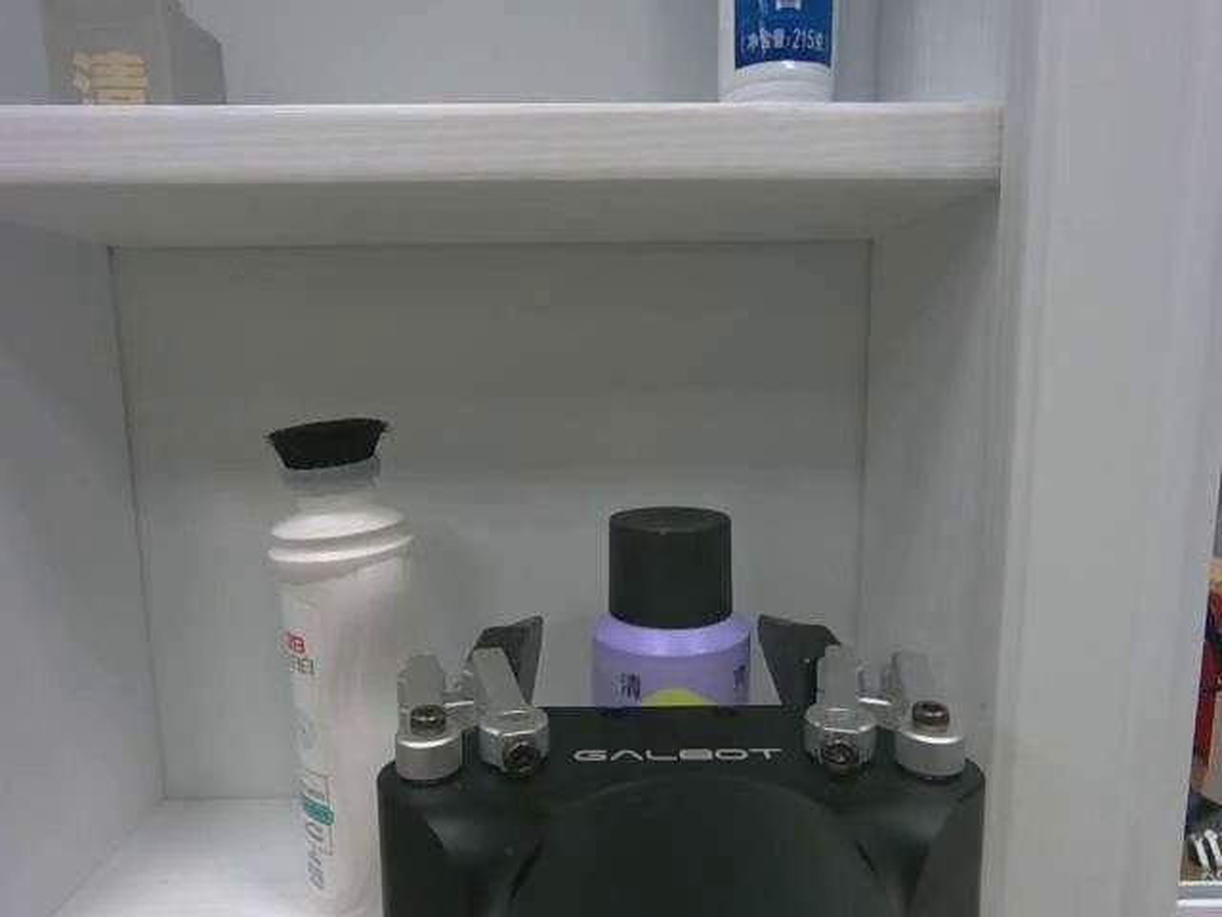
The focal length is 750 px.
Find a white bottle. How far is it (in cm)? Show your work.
Position in the image: (778, 42)
Edge pixels: (720, 50), (833, 50)
Apparent size = 833 - 720 = 113 px
Physical size ≈ 3.2 cm
Depth = focal length · physical size / apparent size = 750 · 3.2 / 113 = 21.2 cm
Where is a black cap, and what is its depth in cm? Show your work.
Position in the image: (329, 444)
Edge pixels: (277, 452), (381, 437)
Apparent size = √((381 - 277)² + (452 - 437)²) = 105 px
Physical size ≈ 2.9 cm
Depth = focal length · physical size / apparent size = 750 · 2.9 / 105 = 20.7 cm
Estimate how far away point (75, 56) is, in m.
0.211
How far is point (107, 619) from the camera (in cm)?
24.8
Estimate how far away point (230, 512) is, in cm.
26.2
